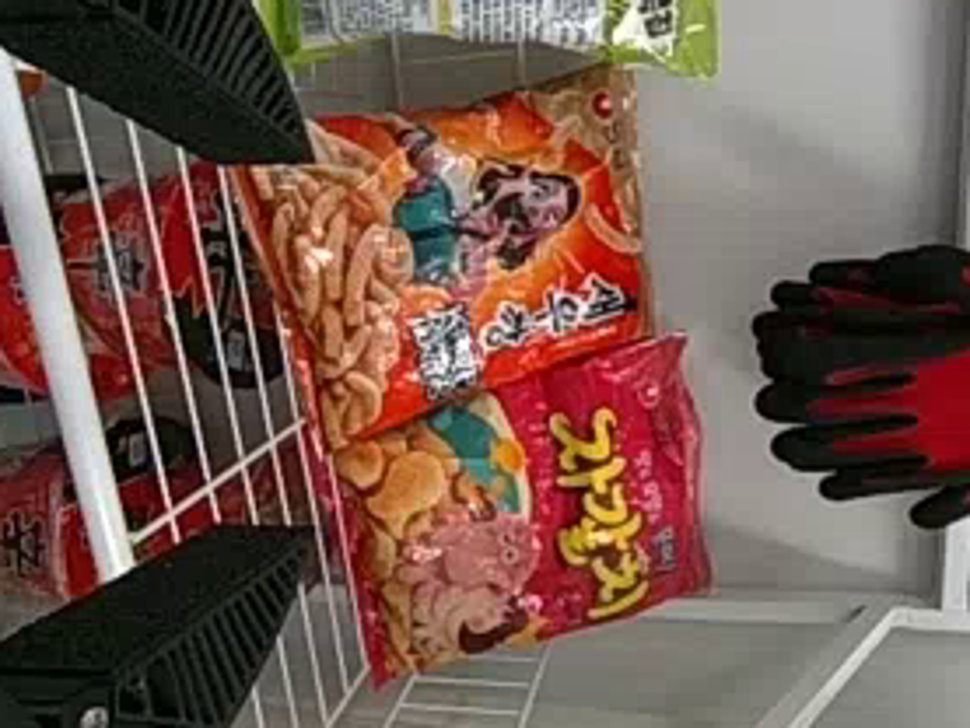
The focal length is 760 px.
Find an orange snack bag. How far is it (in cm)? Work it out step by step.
Location: (449, 250)
Edges: (280, 300), (635, 182)
Apparent span = √((635 - 280)² + (300 - 182)²) = 374 px
True span ≈ 19.9 cm
Depth = focal length × true span / apparent span = 760 × 19.9 / 374 = 40.4 cm
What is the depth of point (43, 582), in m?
0.432
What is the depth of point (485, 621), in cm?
44.4
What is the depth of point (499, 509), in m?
0.436
